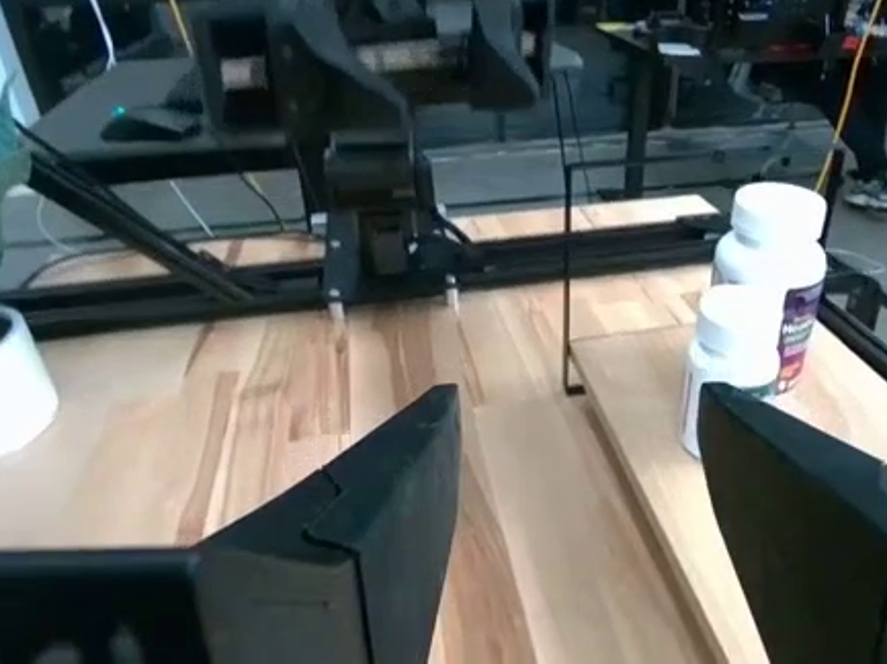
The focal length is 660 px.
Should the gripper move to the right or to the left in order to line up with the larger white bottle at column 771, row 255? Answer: right
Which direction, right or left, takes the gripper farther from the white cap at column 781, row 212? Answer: left
